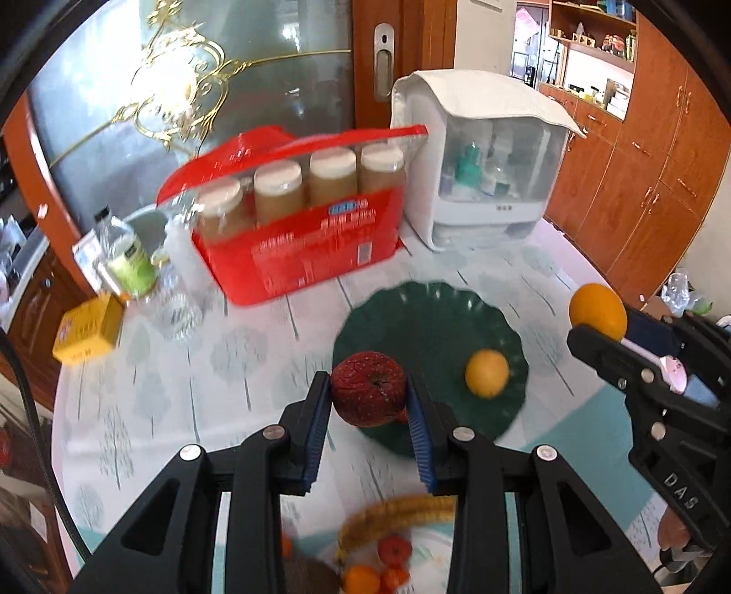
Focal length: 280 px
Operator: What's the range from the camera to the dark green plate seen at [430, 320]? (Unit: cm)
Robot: 37.2
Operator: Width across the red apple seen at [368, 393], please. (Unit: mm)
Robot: 31
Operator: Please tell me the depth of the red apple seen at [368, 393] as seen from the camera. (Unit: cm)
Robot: 10.5
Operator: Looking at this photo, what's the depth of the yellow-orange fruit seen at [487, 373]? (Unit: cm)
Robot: 28.4
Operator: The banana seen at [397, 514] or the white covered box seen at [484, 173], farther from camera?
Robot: white covered box
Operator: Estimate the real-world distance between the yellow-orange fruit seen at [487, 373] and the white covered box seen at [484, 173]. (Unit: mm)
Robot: 299
